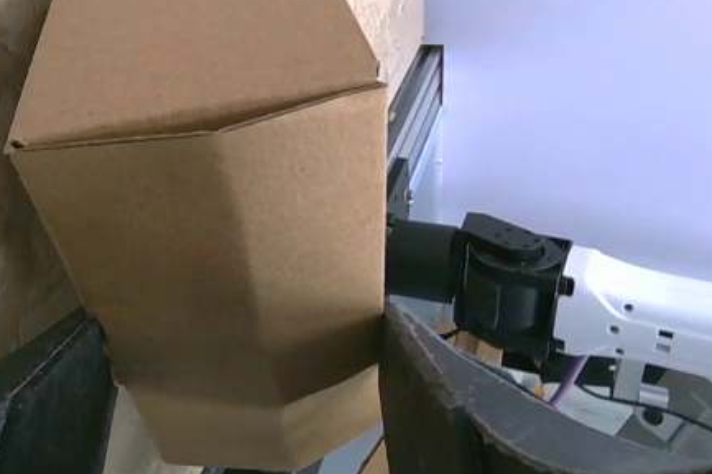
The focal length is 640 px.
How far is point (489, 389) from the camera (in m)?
0.093
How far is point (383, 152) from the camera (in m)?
0.115
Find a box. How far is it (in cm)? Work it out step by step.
Location: (224, 88)
Opposite edges: (63, 259), (385, 104)
Apparent size = √((385 - 63)² + (259 - 104)²) = 357 px
Real size ≈ 6.6 cm
Depth = focal length × real size / apparent size = 640 × 6.6 / 357 = 11.8 cm
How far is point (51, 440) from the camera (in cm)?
10.1
